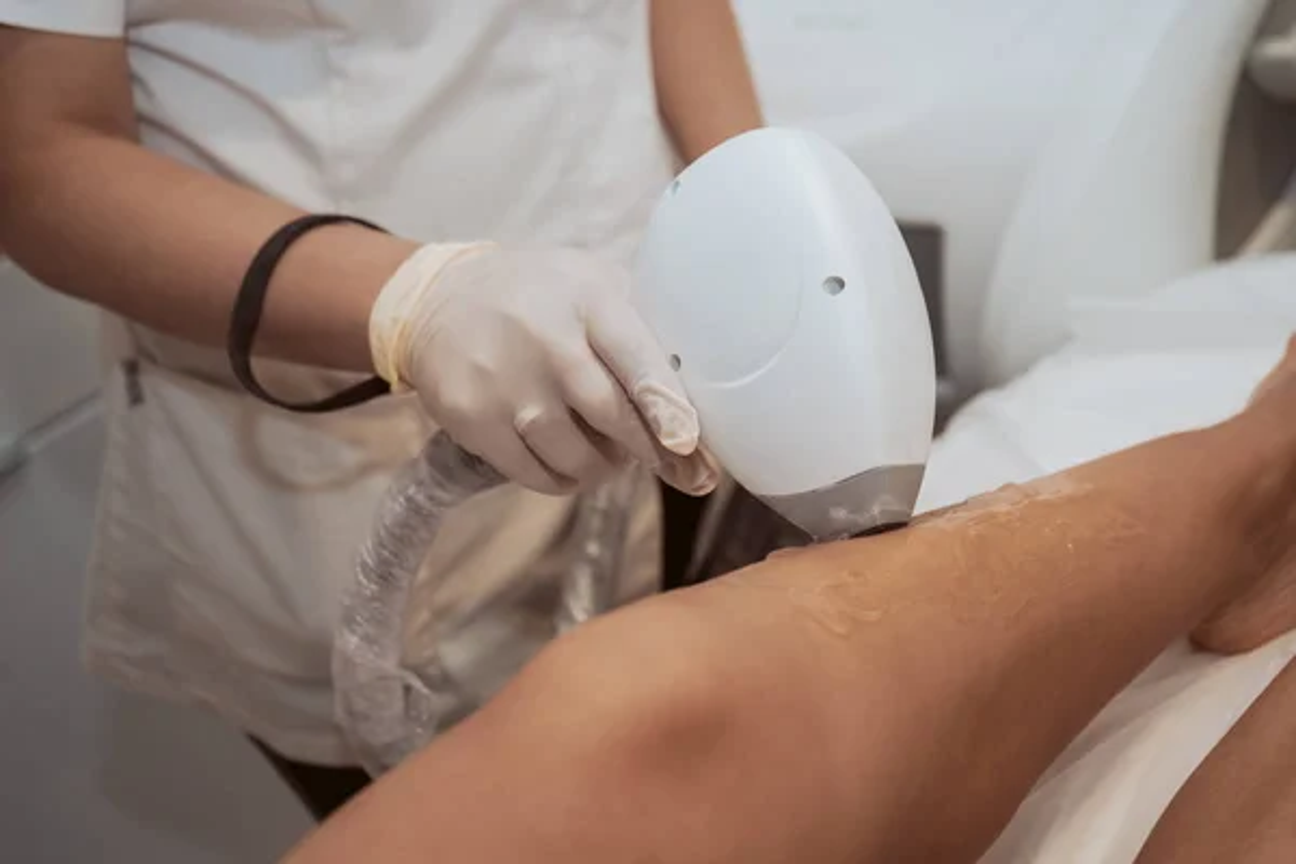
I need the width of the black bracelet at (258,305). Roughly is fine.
8 centimeters
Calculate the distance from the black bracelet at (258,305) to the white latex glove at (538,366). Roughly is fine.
14 centimeters
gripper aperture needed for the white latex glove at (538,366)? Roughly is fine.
10 centimeters
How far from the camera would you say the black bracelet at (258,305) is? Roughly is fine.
88 centimeters
